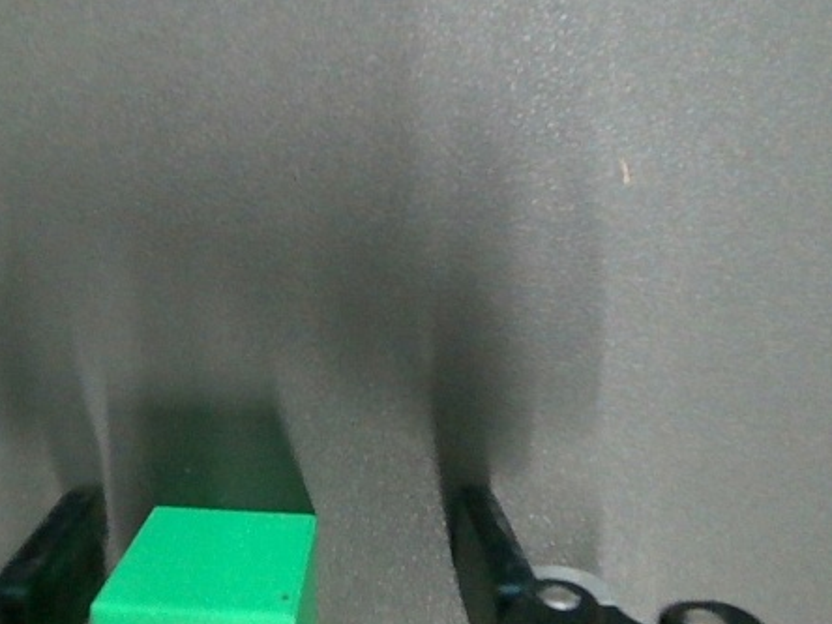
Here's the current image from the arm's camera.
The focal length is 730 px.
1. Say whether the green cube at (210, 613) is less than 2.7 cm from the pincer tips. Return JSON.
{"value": false}
